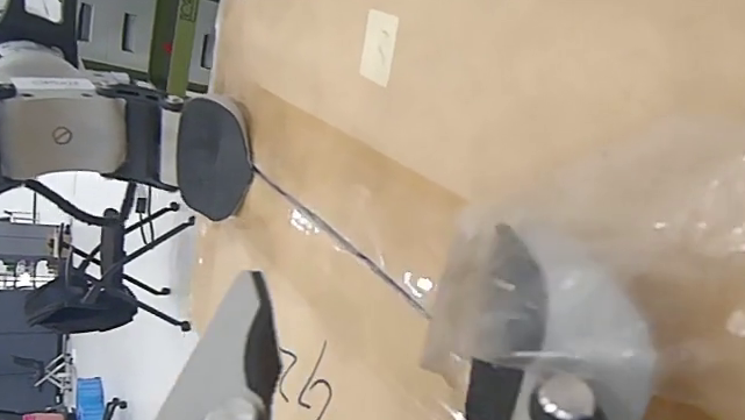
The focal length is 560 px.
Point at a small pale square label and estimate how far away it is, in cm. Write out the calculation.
Position in the image: (377, 58)
Edge pixels: (373, 81), (384, 12)
Span in pixels = sqrt((384 - 373)**2 + (81 - 12)**2) = 70 px
Real span ~ 2.2 cm
Distance from the camera = focal length * real span / span in pixels = 560 * 2.2 / 70 = 17.6 cm
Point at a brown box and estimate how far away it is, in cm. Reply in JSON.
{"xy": [450, 25], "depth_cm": 15.5}
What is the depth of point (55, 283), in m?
2.71
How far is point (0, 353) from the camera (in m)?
4.46
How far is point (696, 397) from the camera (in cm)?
10.2
